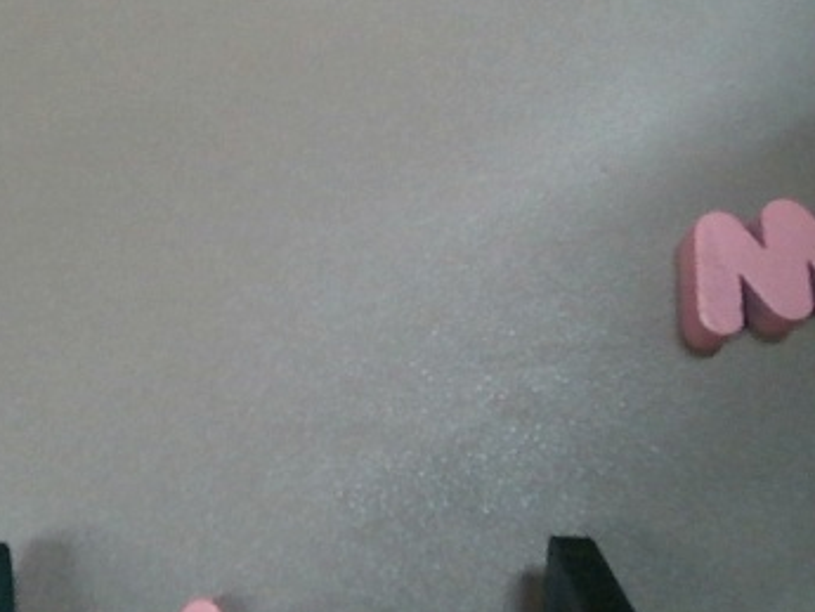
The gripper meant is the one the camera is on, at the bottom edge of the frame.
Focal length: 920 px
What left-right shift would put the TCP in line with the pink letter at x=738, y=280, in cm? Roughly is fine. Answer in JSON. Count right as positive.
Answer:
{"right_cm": 9}
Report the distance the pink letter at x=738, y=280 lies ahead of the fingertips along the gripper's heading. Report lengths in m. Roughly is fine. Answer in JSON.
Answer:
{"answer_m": 0.01}
